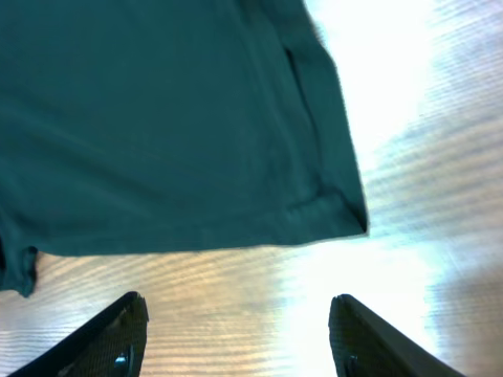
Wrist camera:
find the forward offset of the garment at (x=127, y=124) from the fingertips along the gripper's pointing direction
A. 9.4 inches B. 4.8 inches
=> A
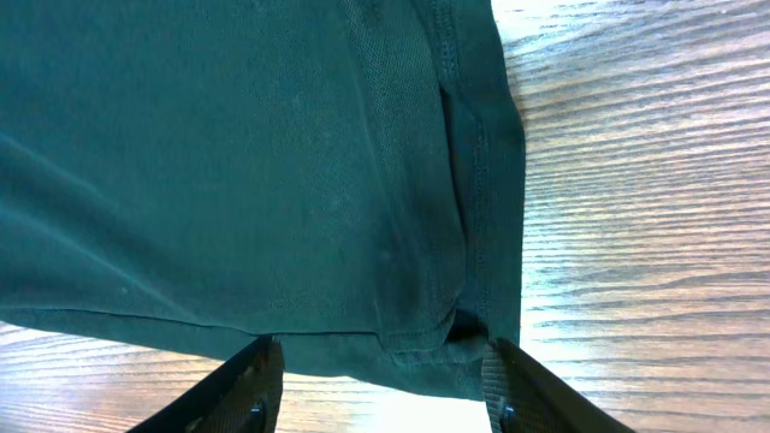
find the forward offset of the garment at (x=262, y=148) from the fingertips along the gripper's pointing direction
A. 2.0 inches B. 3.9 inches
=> B
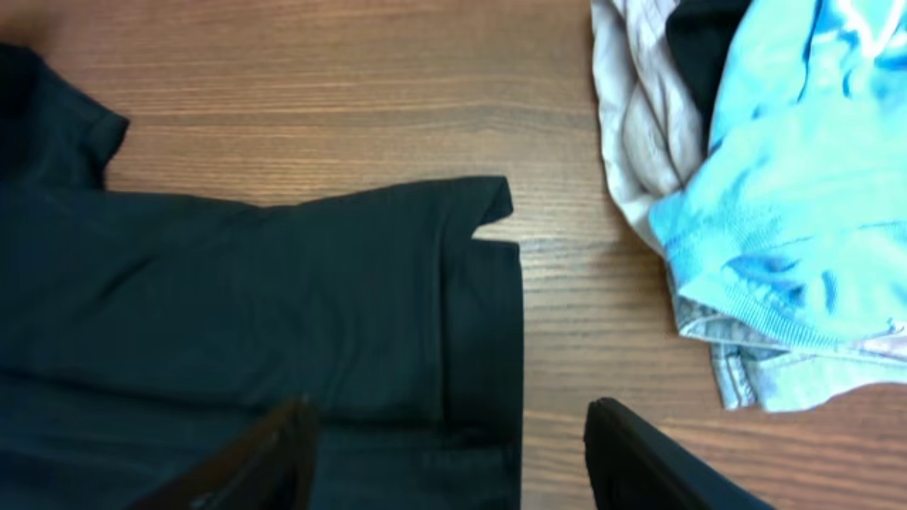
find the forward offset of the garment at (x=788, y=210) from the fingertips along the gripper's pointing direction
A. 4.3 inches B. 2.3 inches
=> A
